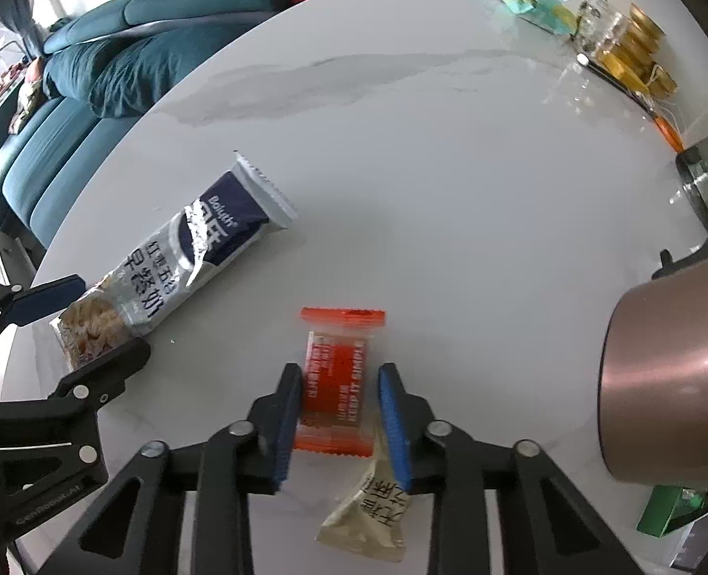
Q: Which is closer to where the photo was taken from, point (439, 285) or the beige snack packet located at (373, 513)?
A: the beige snack packet located at (373, 513)
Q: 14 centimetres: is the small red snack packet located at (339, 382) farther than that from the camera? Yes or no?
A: no
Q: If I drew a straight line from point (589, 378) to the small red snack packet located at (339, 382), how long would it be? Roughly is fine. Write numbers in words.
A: fifteen centimetres
